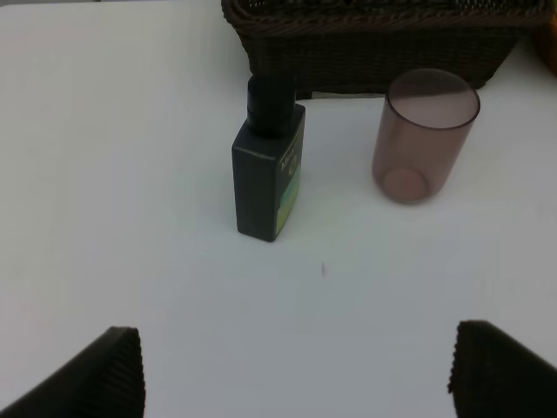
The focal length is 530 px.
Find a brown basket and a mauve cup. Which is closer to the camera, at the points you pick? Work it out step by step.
Brown basket: at (343, 45), depth ≈ 46.9 cm
Mauve cup: at (432, 106), depth ≈ 41.4 cm
Comparison: 41.4 < 46.9
Closer to the camera: mauve cup
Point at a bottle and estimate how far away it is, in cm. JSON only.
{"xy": [270, 139], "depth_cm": 34.7}
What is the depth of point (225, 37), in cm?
59.3
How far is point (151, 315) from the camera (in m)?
0.382
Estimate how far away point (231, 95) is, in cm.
53.3
